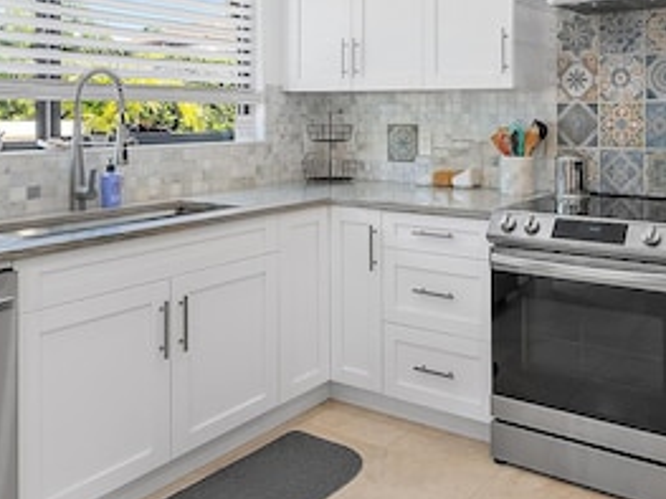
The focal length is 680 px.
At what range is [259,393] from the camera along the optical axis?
297 centimetres

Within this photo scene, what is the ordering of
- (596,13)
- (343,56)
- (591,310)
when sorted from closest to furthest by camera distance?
(591,310)
(596,13)
(343,56)

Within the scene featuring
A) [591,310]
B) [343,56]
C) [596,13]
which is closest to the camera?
[591,310]

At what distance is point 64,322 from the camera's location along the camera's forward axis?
2.33 meters

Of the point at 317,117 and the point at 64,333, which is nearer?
the point at 64,333

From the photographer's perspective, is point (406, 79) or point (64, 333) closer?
point (64, 333)

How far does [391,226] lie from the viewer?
291 cm

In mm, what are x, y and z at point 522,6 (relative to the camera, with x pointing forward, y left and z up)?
(2782, -830, 1069)

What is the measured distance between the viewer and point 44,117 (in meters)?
2.99

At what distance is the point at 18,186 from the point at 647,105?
2485 mm

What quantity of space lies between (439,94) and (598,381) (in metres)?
1.71

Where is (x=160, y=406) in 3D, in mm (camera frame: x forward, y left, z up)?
(2634, 541, -503)

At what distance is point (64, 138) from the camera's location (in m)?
3.02

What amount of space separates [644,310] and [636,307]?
3cm

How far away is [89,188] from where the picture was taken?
9.74ft

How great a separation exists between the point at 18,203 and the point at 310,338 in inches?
48.3

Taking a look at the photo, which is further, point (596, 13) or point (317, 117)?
point (317, 117)

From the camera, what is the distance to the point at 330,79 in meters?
3.47

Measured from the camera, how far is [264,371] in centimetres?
298

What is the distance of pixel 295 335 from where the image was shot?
3082mm

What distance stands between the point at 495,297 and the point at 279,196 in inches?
44.3

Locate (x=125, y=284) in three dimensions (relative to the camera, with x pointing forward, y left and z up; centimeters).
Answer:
(247, 63, -9)

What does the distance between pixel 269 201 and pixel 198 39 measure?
95cm
